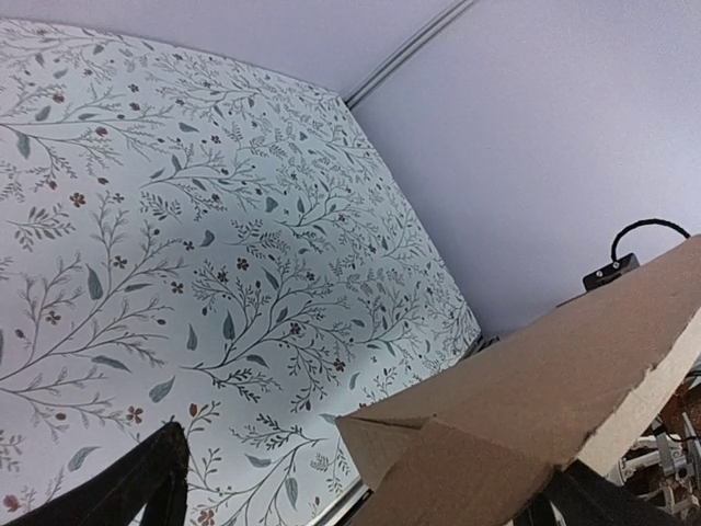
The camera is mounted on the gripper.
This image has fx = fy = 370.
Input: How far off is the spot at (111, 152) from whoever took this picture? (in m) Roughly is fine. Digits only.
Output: 0.35
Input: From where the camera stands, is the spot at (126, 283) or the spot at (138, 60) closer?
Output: spot at (126, 283)
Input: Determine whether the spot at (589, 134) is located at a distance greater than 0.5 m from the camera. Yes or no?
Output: Yes.
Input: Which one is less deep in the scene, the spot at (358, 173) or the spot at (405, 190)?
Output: spot at (358, 173)
